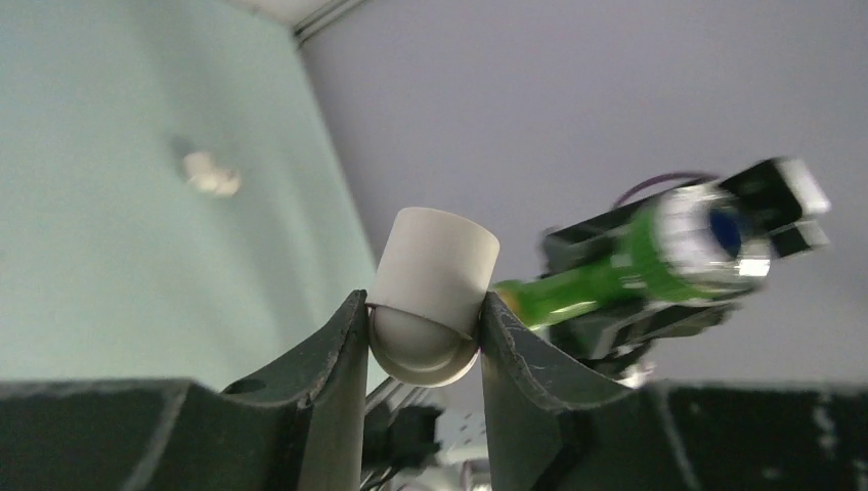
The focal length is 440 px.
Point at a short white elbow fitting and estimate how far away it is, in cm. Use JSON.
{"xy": [438, 260], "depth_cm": 12.8}
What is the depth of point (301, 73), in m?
0.860
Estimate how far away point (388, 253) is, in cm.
13.7
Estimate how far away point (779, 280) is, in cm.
70.0
